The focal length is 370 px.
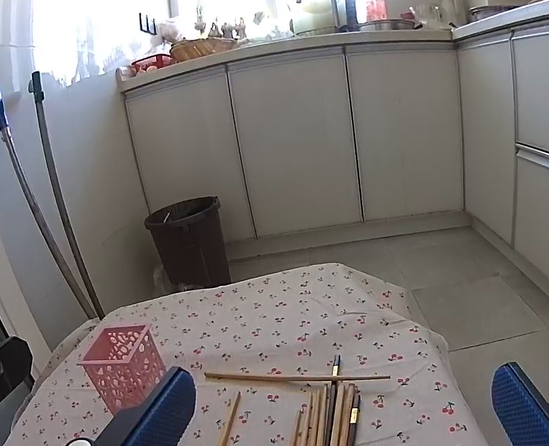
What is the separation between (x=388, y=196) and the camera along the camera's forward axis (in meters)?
1.318

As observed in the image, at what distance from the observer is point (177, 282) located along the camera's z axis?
3.849 ft

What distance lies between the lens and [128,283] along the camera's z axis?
115.7 cm

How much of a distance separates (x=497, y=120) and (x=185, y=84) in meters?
1.031

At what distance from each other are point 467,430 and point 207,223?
38.04 inches

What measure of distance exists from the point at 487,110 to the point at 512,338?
0.700 m

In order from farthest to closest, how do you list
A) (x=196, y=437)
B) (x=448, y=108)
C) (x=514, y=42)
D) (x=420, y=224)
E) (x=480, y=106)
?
(x=420, y=224) → (x=448, y=108) → (x=480, y=106) → (x=514, y=42) → (x=196, y=437)

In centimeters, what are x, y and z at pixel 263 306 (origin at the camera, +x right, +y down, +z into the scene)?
(-1.8, 13.3, 58.5)

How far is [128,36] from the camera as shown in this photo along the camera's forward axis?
1296 millimetres

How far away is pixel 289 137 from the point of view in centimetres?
127.3

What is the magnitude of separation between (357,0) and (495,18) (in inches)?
39.64

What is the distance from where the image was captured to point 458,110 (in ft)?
3.869

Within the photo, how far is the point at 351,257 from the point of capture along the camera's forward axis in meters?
1.297

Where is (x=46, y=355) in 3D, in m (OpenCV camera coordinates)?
(-0.441, 0.224, 0.566)

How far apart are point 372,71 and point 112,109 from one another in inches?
35.63

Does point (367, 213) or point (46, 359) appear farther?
point (367, 213)

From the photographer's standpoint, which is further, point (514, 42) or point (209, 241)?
point (209, 241)

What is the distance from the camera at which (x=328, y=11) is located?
4.831 ft

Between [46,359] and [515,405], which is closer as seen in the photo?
[515,405]

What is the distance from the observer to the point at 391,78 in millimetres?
1172

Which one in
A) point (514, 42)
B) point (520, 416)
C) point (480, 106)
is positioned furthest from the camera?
point (480, 106)

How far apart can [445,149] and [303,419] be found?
1167 mm

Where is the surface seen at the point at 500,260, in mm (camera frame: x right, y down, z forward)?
(740, 111, 1054)
